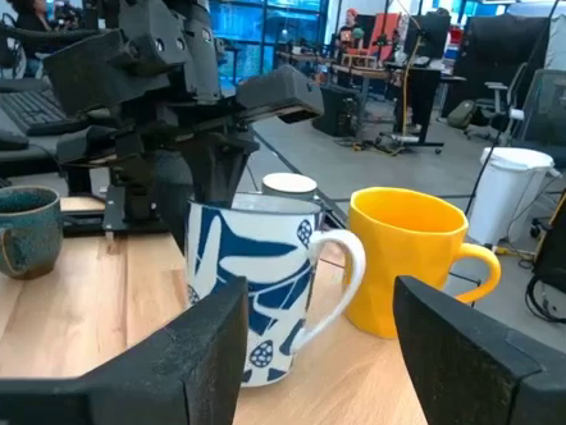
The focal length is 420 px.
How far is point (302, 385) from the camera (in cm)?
27.5
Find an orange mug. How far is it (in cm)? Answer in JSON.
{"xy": [415, 219], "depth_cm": 34.5}
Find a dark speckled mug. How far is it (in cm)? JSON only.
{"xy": [28, 223], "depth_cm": 53.4}
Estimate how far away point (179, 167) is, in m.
0.28
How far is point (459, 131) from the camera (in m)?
5.83
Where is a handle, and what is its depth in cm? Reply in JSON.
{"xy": [475, 251], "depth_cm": 29.5}
